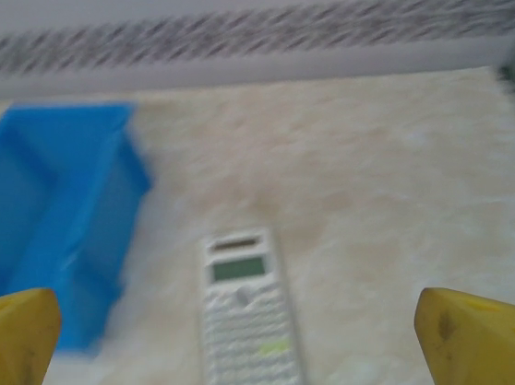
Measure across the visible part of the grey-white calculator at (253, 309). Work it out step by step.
Physical size ≈ 8.2 cm
Endpoints: (203, 315), (289, 306)
Apparent size = sqrt((289 - 203)^2 + (315 - 306)^2) = 86 px
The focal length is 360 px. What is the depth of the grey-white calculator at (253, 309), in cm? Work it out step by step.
Distance = focal length * physical size / apparent size = 360 * 8.2 / 86 = 34.3 cm
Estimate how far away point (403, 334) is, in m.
0.325
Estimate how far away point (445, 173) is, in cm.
42.3
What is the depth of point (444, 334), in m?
0.082
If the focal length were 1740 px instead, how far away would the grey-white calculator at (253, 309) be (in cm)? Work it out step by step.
Distance = focal length * physical size / apparent size = 1740 * 8.2 / 86 = 165.9 cm
